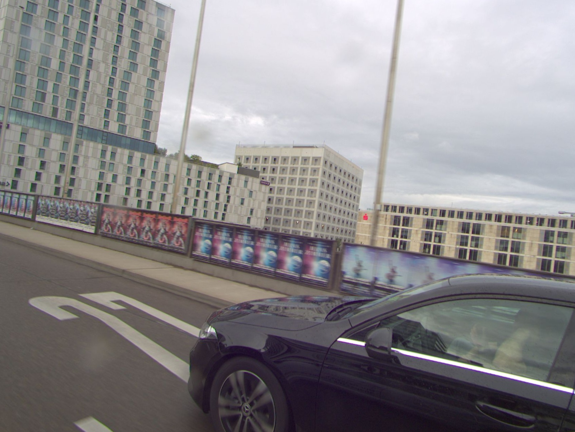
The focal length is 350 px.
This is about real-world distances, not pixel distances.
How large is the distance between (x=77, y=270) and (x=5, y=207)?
9.49 metres

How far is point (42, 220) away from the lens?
12783 millimetres

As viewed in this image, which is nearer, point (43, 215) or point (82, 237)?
point (82, 237)

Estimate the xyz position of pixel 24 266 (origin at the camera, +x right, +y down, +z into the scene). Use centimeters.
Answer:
(-534, 100, 751)

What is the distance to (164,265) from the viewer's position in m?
9.19

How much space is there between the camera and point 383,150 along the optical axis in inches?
266

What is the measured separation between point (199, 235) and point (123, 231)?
2.93 metres

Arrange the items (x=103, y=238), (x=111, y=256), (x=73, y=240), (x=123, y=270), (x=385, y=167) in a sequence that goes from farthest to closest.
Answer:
(x=73, y=240)
(x=103, y=238)
(x=111, y=256)
(x=123, y=270)
(x=385, y=167)

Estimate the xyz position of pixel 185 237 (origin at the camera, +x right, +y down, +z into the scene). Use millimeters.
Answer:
(-2486, 497, 8846)

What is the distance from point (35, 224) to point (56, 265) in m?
6.42

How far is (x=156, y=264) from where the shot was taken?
9.08 m

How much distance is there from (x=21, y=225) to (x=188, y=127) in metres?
8.47

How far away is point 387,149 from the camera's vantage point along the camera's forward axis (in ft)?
22.7

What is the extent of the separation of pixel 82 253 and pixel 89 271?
170cm

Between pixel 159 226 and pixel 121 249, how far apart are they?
1.69 m

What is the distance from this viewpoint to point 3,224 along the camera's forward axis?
14.1 meters

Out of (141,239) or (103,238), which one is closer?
(141,239)

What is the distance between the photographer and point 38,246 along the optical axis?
9713 millimetres

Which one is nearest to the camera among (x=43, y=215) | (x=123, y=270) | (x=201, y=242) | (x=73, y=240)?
(x=123, y=270)

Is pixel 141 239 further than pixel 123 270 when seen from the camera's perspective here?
Yes

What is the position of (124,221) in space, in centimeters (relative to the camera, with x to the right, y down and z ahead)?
(-455, 15, 1025)

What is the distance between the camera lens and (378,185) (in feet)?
22.1

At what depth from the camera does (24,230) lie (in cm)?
1281
